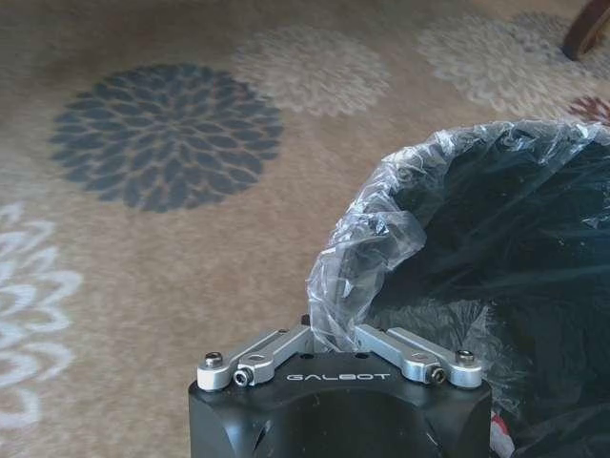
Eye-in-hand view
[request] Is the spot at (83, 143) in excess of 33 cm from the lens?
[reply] Yep.
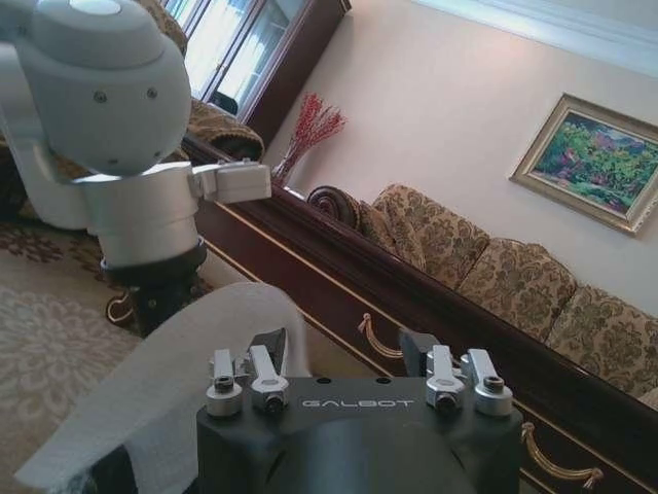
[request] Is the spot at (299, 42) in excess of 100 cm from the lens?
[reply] Yep.
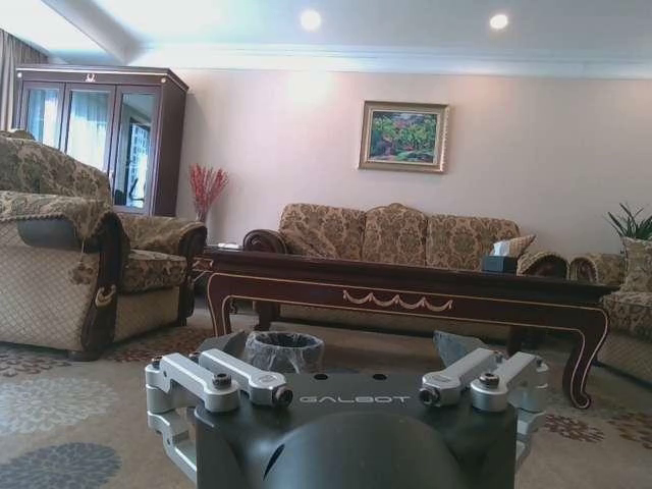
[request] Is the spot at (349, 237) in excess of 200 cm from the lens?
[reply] Yep.
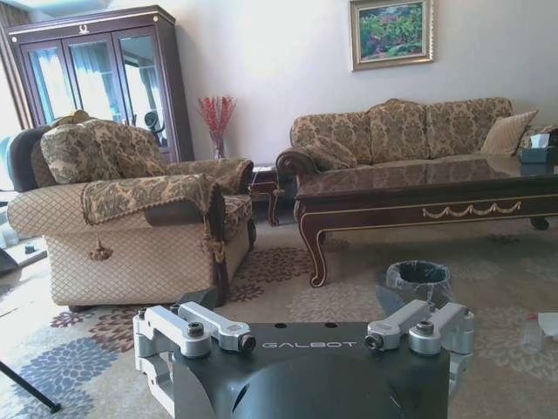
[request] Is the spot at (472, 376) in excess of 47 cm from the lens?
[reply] Yep.
